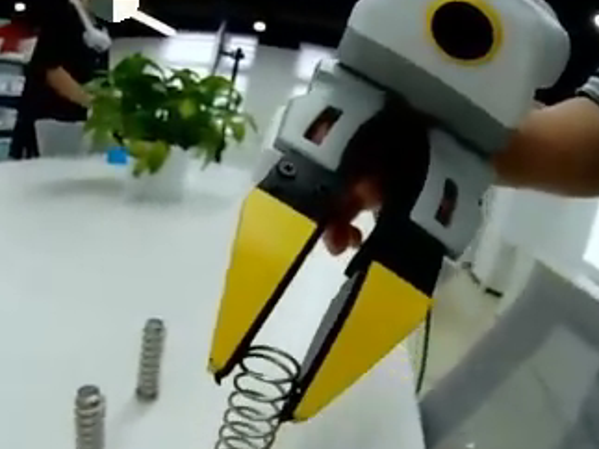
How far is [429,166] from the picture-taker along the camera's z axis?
14.0 centimetres

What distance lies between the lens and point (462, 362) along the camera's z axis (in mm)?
310

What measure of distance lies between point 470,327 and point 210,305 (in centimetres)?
301.3

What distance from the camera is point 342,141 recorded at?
0.431 ft

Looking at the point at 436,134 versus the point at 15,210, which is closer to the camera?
the point at 436,134

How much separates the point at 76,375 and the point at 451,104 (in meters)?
0.273

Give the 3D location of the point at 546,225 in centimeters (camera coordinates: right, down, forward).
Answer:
(276.7, -14.8, 380.2)

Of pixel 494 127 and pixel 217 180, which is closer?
pixel 494 127

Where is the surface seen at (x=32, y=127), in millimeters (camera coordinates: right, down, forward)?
(-990, -436, 1236)

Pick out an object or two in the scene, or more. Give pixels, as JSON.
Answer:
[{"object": "silvery wire-coil spring", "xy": [249, 427]}]

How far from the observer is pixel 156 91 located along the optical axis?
0.772m

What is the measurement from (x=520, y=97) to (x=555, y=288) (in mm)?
204

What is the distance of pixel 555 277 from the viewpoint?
0.269 meters

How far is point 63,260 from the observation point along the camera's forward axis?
404 millimetres

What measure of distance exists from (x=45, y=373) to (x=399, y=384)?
0.299m

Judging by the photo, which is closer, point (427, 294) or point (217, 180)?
point (427, 294)

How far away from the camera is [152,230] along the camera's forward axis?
1.970 feet

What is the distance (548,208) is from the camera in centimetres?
384.2
